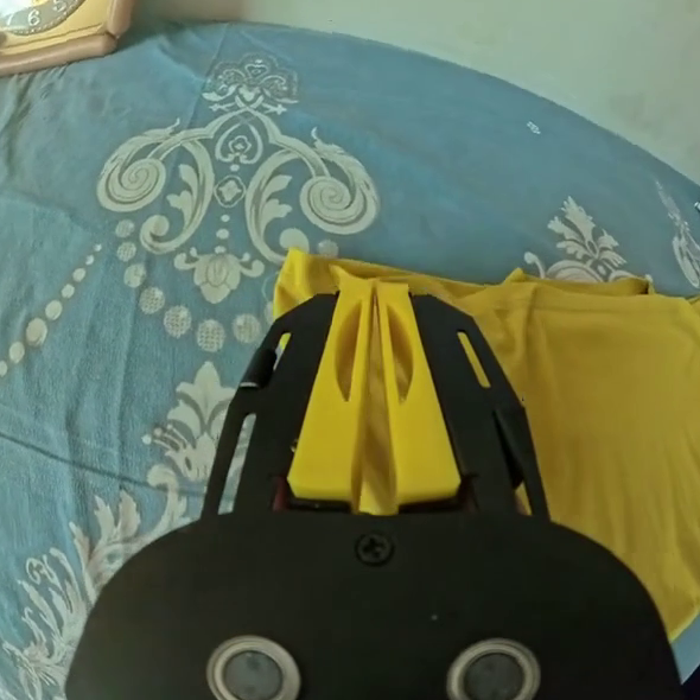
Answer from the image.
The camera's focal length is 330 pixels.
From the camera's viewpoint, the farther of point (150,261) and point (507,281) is point (507,281).
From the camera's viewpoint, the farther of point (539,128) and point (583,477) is point (539,128).
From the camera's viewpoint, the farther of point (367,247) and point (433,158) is point (433,158).
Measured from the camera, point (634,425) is 263 mm away.
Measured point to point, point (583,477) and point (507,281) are 189 mm apart.
